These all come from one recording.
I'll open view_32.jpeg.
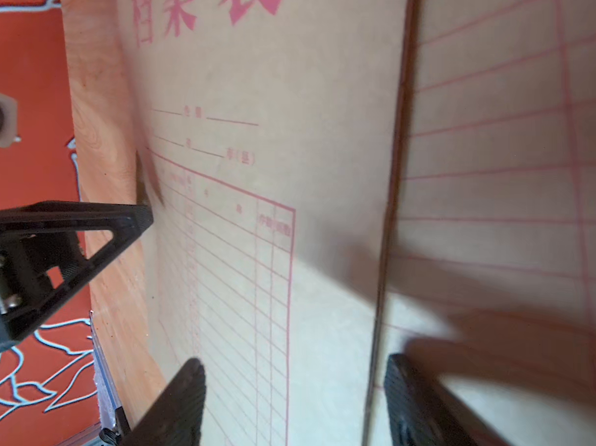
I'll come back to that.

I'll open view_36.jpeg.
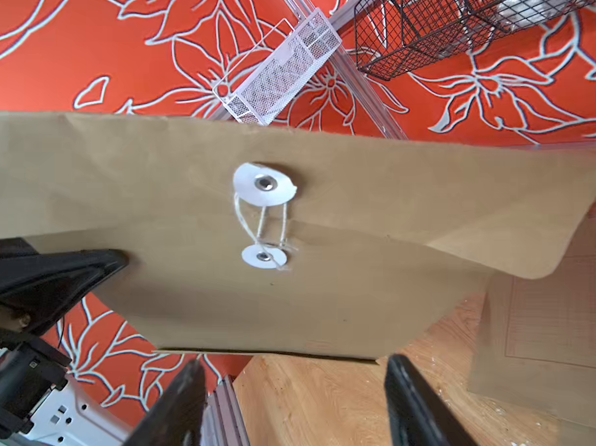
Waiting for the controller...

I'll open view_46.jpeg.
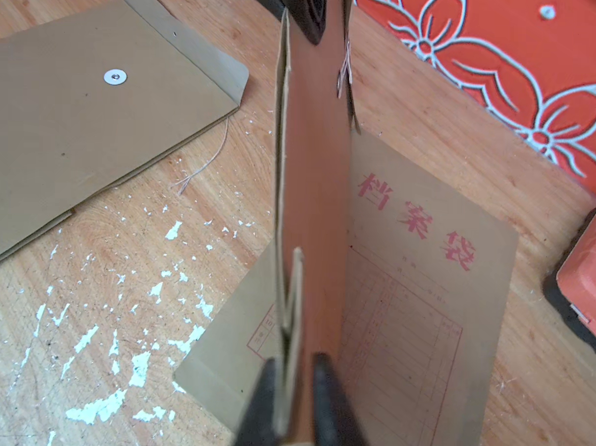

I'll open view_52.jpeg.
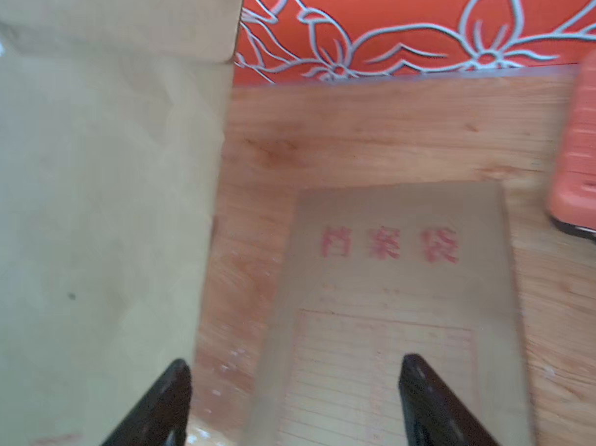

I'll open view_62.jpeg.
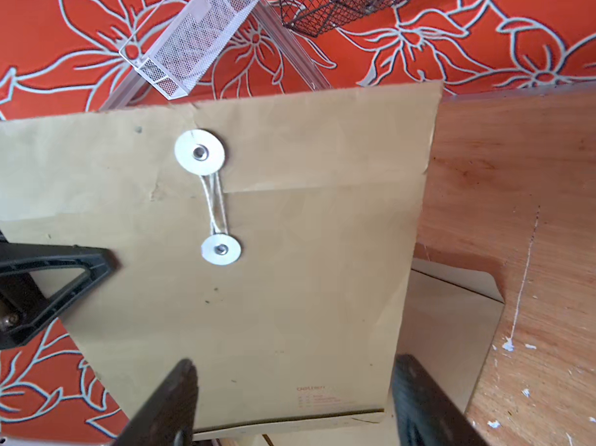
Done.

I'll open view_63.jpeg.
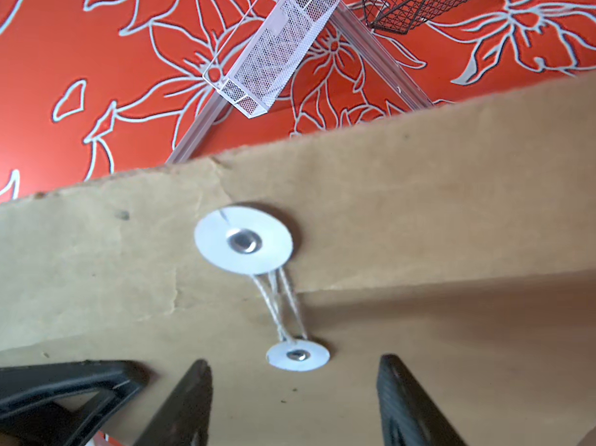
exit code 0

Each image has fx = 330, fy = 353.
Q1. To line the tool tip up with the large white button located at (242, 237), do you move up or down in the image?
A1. up

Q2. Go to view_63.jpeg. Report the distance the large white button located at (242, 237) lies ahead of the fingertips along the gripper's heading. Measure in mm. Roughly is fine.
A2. 15

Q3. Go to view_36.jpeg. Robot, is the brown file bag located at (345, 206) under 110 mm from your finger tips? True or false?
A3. True.

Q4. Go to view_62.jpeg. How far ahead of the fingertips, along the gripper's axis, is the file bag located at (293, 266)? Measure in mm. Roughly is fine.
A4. 109

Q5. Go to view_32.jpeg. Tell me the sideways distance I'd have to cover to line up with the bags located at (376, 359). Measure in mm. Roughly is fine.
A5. right 23

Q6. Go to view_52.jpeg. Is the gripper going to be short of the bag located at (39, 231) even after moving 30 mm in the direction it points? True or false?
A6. True.

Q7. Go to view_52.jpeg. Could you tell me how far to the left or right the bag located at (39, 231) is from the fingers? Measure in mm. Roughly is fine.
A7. left 120

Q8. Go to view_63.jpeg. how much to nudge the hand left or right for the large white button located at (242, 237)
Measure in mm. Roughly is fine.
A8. left 16

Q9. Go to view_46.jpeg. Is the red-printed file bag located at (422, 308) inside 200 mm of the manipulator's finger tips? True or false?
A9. False.

